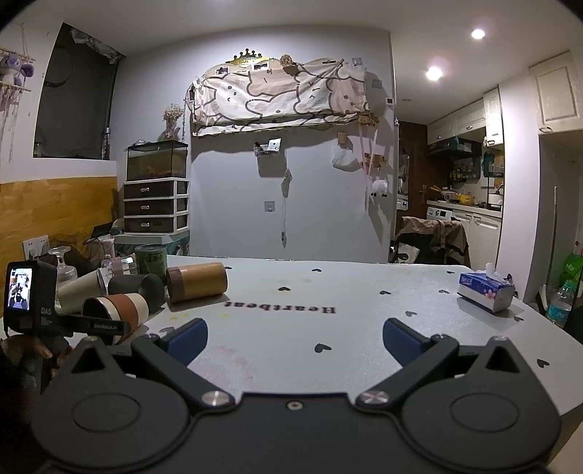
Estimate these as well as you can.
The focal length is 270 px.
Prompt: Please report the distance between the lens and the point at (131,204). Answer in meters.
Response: Roughly 1.27 m.

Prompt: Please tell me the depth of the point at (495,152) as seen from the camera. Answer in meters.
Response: Roughly 2.03 m.

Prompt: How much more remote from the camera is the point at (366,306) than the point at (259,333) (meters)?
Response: Roughly 0.11 m.

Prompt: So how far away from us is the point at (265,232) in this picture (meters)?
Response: Roughly 1.49 m.

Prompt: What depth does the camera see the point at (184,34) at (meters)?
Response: Roughly 1.19 m.

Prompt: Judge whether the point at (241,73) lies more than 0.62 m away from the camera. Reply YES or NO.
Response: YES.

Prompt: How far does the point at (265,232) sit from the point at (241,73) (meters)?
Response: Roughly 0.94 m.

